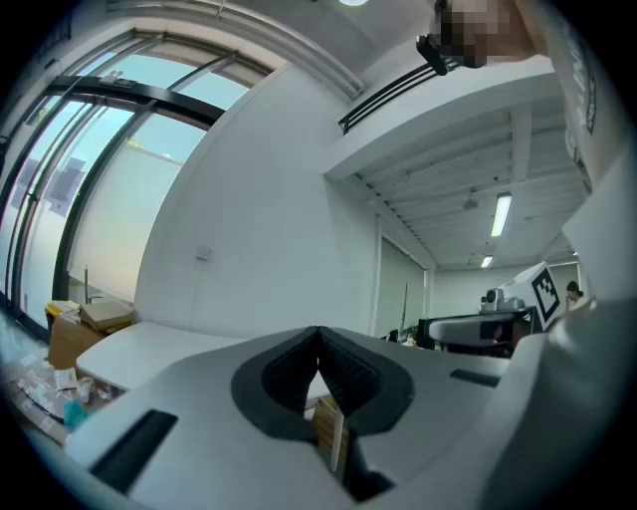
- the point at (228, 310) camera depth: 85.9 cm
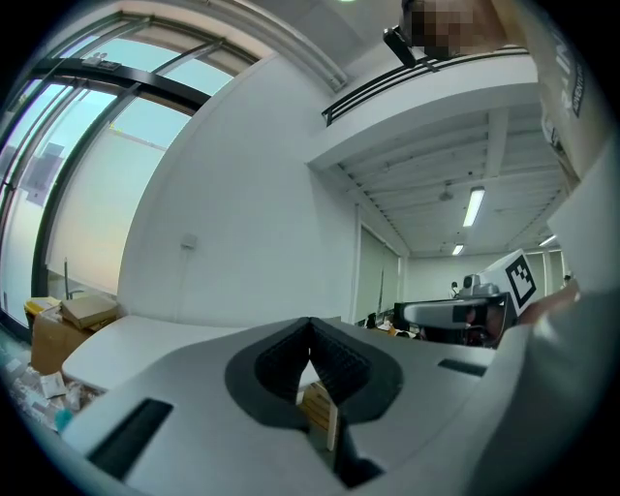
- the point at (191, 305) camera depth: 69.6 cm
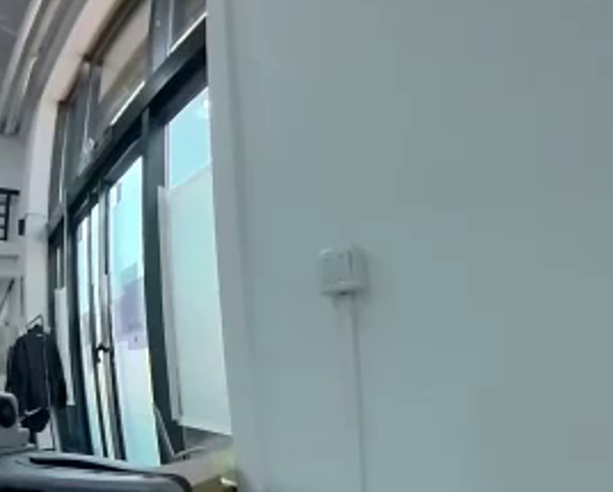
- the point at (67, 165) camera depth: 329.3 cm
